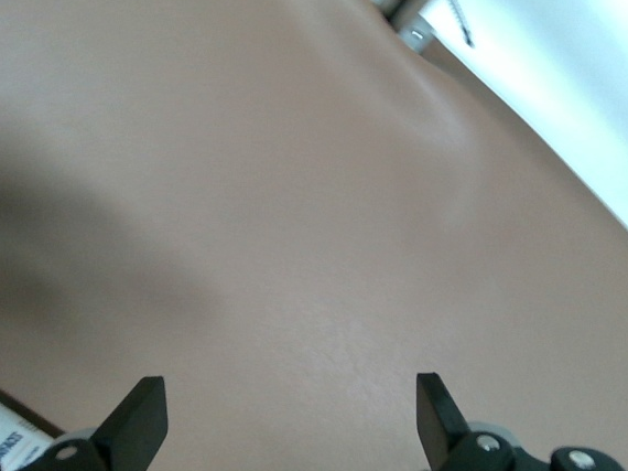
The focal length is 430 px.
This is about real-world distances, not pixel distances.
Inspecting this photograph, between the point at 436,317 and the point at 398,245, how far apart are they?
7.8 centimetres

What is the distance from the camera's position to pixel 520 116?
0.444 m

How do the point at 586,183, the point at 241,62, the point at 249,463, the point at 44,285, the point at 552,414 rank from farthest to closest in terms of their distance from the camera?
the point at 586,183
the point at 552,414
the point at 241,62
the point at 249,463
the point at 44,285

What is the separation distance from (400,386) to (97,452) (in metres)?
0.318

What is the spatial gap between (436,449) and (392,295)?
0.269 m

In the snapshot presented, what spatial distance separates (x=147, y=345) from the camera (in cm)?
32.9

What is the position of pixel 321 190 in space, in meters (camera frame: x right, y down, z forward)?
(0.007, -0.040, 0.379)

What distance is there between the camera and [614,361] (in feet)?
1.504

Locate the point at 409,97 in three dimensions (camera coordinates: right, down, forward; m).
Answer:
(0.093, -0.134, 0.410)

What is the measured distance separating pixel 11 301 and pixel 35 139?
0.393 ft

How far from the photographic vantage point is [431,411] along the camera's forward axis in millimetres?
128

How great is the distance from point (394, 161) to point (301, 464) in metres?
0.278

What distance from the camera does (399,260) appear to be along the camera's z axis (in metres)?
0.396

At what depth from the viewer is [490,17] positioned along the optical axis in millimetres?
388

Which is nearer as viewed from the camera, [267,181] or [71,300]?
[71,300]

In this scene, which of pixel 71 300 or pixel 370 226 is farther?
pixel 370 226

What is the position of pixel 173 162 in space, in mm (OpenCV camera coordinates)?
(-113, -59, 344)

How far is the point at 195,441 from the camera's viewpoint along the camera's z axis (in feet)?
1.095

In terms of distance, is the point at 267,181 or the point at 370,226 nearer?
the point at 267,181

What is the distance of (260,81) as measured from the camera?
369 mm

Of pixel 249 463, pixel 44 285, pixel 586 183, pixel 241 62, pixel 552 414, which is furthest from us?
pixel 586 183

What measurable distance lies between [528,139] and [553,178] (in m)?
0.051

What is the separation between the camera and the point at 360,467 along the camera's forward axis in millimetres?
370
